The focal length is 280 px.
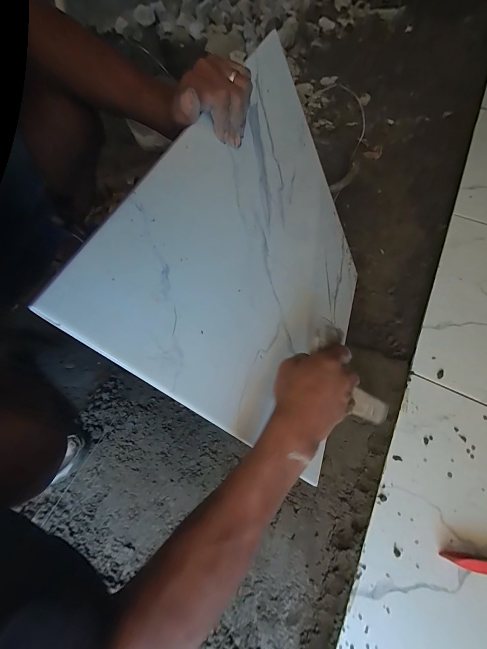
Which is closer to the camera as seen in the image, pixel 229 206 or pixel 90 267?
pixel 90 267

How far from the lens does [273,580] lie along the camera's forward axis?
439 mm

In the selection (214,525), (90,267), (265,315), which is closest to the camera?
(90,267)

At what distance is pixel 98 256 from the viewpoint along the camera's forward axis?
0.188 metres

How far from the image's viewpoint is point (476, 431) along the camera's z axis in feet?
1.711

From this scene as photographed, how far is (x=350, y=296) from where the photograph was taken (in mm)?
667

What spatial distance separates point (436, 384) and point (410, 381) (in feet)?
0.163

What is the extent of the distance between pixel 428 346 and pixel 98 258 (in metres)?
0.655

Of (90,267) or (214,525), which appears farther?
(214,525)

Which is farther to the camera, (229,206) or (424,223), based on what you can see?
(424,223)

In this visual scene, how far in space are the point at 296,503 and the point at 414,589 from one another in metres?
0.201

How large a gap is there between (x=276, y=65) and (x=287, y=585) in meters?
0.786

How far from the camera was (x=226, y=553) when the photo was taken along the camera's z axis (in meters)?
0.221

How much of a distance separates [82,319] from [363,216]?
2.764ft

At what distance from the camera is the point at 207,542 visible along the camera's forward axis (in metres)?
0.222

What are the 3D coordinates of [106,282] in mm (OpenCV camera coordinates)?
(-94, -29, 192)

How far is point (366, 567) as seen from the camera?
43.8 cm

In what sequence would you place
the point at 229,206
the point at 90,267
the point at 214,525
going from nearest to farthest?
the point at 90,267 → the point at 214,525 → the point at 229,206

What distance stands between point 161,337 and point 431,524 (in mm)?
545

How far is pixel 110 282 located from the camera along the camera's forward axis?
19.5 cm

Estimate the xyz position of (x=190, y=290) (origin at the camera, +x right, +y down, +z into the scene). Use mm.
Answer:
(-48, -31, 256)

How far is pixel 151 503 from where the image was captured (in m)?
0.486

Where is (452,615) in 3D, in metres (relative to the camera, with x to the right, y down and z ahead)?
(0.308, 0.429, 0.412)
